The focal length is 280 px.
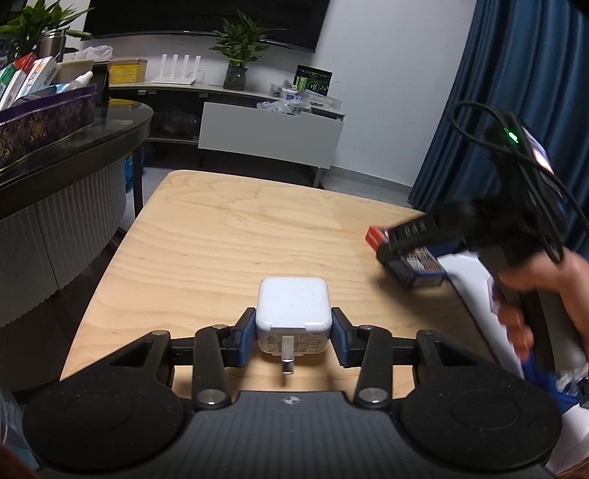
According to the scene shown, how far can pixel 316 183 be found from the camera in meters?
1.41

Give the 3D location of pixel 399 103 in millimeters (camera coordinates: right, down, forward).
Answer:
(678, -947, 1481)

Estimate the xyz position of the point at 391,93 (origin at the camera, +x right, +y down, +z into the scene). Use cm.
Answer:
(61.8, -99.3, 144.3)

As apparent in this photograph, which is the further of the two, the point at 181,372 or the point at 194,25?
the point at 194,25

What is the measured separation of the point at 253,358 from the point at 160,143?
1.52 metres

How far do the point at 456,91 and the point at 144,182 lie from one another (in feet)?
6.04

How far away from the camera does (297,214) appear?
0.34 meters

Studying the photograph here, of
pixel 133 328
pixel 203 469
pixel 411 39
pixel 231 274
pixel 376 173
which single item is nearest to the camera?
pixel 203 469

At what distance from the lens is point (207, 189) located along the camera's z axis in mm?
339

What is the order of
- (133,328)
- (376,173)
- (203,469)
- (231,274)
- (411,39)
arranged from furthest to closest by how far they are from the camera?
(376,173) → (411,39) → (231,274) → (133,328) → (203,469)

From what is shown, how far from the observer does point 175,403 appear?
0.177 feet

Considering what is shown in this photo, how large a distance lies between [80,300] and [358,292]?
484 millimetres

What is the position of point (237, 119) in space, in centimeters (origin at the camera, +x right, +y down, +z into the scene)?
(-23.3, -55.5, 104.4)

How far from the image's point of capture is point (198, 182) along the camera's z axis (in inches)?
13.90

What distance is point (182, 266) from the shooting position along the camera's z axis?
21.7cm

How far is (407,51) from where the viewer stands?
49.34 inches

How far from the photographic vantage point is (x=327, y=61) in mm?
1316

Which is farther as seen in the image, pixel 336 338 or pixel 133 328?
pixel 133 328

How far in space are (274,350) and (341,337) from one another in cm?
4.3

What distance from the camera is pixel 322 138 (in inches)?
45.33

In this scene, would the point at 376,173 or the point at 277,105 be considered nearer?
the point at 277,105

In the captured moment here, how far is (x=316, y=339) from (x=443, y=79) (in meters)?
1.96

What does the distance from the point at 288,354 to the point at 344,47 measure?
5.592 feet
